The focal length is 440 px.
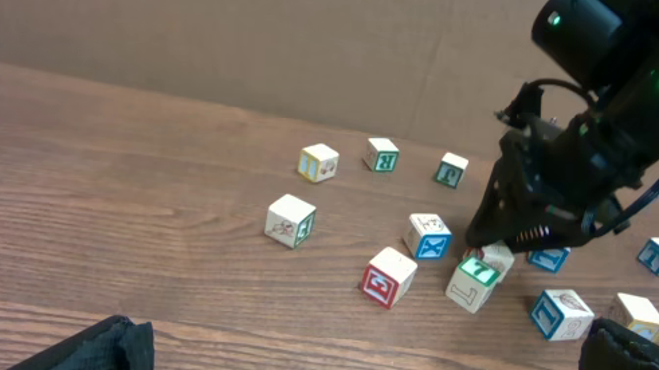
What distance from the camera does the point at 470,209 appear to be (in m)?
0.494

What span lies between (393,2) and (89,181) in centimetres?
39.8

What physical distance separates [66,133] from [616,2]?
0.496m

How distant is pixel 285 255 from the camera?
1.199 ft

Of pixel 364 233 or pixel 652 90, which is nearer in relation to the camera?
pixel 652 90

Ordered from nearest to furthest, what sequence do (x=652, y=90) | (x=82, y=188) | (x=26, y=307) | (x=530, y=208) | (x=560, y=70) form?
(x=652, y=90)
(x=26, y=307)
(x=530, y=208)
(x=82, y=188)
(x=560, y=70)

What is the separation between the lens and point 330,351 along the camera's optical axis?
11.49 inches

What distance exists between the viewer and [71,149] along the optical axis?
43.5 cm

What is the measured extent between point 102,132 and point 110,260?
8.22 inches

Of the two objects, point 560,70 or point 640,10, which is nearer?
point 640,10

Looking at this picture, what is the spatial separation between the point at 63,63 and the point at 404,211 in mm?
499

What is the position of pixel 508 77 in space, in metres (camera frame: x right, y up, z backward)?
(0.244, 0.148, -0.584)

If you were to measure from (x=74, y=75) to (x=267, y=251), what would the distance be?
1.434 ft

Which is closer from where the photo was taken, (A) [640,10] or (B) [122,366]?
(B) [122,366]

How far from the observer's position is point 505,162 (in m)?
0.334

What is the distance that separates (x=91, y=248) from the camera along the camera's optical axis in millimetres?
329

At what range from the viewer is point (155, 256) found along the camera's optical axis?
335 mm

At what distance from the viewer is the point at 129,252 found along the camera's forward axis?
0.334 m

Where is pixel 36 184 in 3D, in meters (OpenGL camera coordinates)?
(-0.248, 0.001, -0.380)

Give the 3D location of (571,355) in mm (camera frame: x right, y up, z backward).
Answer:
(190, -134, -329)

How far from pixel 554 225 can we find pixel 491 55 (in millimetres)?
326

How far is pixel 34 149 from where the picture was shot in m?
0.422

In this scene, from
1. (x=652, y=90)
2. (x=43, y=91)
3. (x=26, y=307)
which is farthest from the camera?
(x=43, y=91)
